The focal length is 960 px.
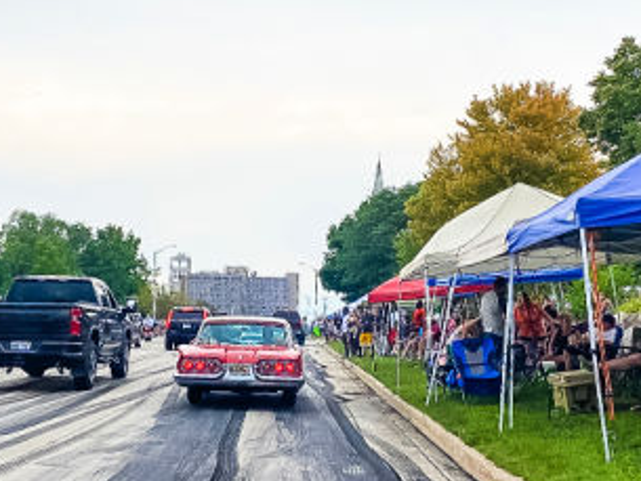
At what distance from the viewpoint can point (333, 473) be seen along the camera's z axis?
916cm

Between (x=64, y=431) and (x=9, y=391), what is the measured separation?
6.82 m

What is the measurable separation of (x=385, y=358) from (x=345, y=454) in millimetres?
27690

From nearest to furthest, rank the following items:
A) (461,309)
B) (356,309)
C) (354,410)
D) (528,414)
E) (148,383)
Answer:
(528,414) < (354,410) < (148,383) < (461,309) < (356,309)

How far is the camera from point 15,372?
79.9 feet

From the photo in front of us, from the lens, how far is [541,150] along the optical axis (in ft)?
124

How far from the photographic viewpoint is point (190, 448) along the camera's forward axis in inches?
421

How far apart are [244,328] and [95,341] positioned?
153 inches

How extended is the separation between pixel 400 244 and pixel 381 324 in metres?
21.8

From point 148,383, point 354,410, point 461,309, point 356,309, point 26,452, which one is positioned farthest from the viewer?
point 356,309

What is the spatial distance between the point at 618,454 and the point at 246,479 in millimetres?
3451

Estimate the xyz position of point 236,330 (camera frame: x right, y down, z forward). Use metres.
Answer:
(-1.48, 1.59, 16.93)

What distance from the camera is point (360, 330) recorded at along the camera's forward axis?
48226 millimetres

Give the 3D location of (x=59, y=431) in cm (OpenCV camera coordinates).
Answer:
(-321, 235, 1182)

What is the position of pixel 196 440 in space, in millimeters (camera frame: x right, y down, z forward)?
(-1478, 2377, 11446)

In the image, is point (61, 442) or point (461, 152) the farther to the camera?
point (461, 152)

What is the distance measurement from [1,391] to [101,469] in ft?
32.7

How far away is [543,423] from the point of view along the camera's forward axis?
1191 cm

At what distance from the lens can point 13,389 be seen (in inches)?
733

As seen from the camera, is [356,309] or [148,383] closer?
[148,383]

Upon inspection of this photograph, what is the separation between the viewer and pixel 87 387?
735 inches

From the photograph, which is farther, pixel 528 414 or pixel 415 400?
pixel 415 400

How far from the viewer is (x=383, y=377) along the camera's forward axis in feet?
80.0
